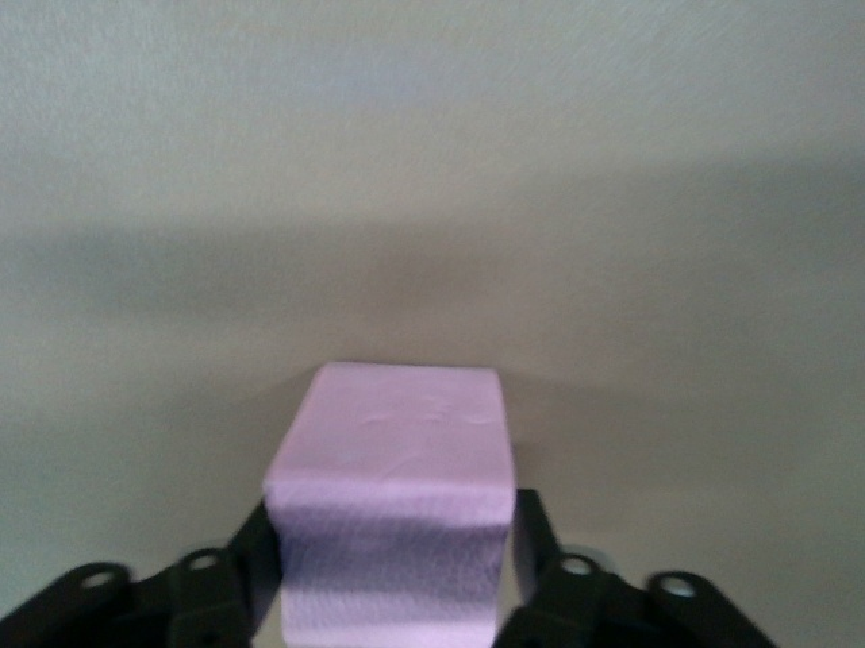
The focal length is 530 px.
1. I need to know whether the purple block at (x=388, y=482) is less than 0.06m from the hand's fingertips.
Yes
